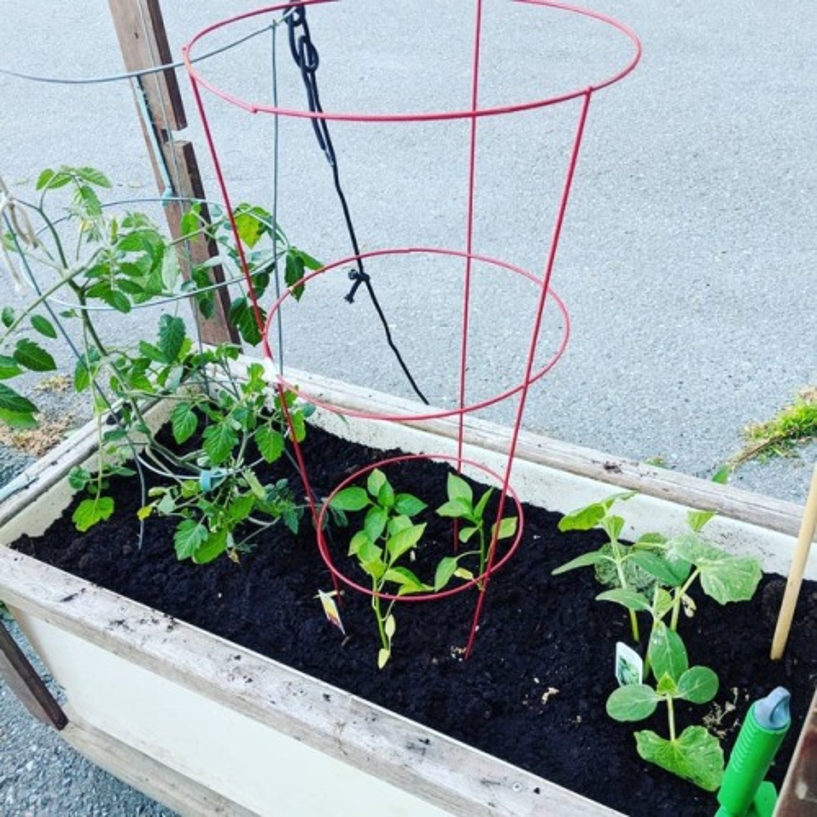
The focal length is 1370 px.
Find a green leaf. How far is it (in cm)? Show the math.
Position in the image: (685, 755)
Edges: (636, 739), (723, 768)
Size in pixels = sqrt((723 - 636)^2 + (768 - 739)^2) = 92 px
True size: about 7.3 cm
Distance = focal length * true size / size in pixels = 1370 * 7.3 / 92 = 108.7 cm
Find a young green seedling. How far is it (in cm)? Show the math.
Position in the image: (384, 546)
Edges: (376, 469), (384, 665)
Size in pixels = sqrt((384 - 376)^2 + (665 - 469)^2) = 196 px
True size: about 18.3 cm
Distance = focal length * true size / size in pixels = 1370 * 18.3 / 196 = 127.9 cm
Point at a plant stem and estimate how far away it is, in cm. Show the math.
Position in the image: (625, 587)
Edges: (613, 540), (638, 641)
Size in pixels = sqrt((638 - 613)^2 + (641 - 540)^2) = 104 px
True size: about 9.2 cm
Distance = focal length * true size / size in pixels = 1370 * 9.2 / 104 = 121.2 cm
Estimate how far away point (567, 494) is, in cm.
134.2
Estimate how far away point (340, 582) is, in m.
1.312
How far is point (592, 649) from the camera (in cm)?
122.3
